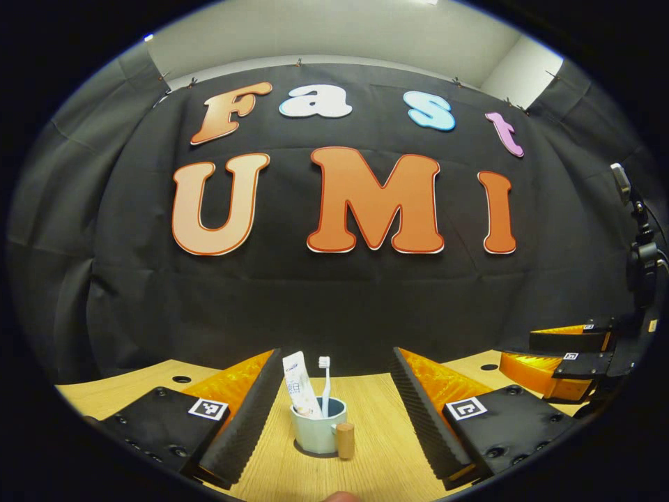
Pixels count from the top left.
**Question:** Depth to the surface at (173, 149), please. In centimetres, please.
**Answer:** 54.5

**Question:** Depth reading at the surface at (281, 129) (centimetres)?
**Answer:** 56.2

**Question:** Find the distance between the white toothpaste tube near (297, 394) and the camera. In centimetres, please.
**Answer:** 26.1

